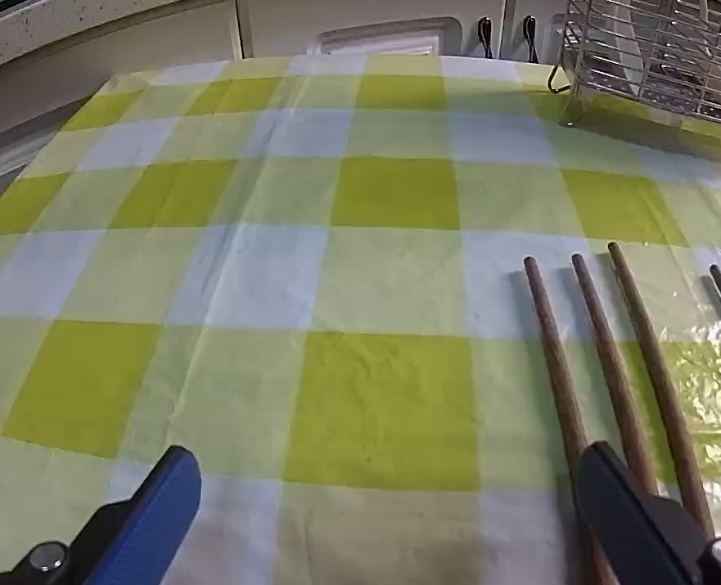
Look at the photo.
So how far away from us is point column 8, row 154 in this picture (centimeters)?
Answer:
38.8 centimeters from the camera.
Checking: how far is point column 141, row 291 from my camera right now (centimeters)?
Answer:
That's 19.5 centimeters.
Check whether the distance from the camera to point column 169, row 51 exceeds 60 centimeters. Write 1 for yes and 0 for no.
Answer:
0
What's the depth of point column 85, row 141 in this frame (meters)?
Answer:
Maybe 0.298 meters.
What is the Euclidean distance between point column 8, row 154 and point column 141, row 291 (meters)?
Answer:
Around 0.344 meters, point to point.
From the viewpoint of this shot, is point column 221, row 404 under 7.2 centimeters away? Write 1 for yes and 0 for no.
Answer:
0
